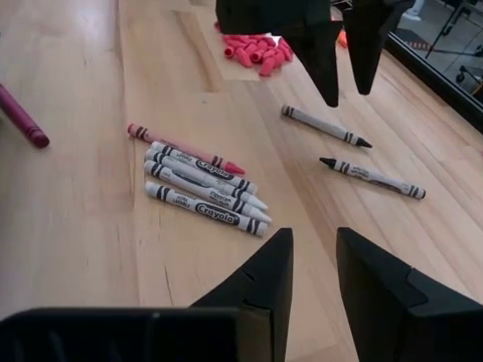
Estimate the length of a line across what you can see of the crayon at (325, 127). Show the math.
Physical size: about 9.3 cm
Opposite edges: (281, 108), (372, 147)
Apparent size = sqrt((372 - 281)^2 + (147 - 108)^2) = 99 px
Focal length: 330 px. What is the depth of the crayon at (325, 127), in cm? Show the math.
Depth = focal length * physical size / apparent size = 330 * 9.3 / 99 = 31.0 cm
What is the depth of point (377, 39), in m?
0.266
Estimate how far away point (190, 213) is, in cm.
20.4
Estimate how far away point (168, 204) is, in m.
0.204
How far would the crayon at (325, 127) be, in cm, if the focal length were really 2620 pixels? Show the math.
Depth = focal length * physical size / apparent size = 2620 * 9.3 / 99 = 246.1 cm
